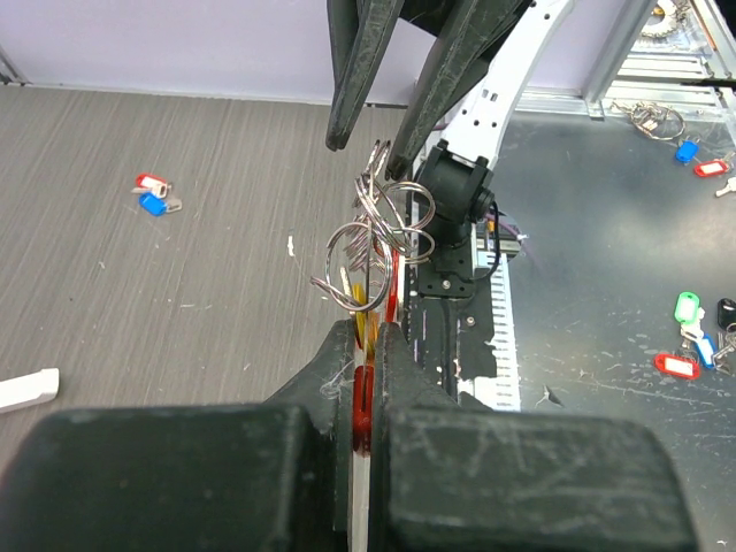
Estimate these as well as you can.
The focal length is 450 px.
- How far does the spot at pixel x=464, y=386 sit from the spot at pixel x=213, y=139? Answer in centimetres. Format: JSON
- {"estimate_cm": 52.0}
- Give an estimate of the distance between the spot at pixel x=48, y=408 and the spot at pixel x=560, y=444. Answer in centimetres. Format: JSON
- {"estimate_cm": 60.4}
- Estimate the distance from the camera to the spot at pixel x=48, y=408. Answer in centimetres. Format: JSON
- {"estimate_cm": 49.3}
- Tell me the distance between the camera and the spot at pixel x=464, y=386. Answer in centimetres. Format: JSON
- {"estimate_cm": 51.1}
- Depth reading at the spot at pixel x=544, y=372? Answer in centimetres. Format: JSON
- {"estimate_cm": 52.0}
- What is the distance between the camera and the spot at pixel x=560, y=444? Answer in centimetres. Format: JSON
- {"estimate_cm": 3.4}
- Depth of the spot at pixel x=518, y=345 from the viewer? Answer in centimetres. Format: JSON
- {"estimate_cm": 53.5}
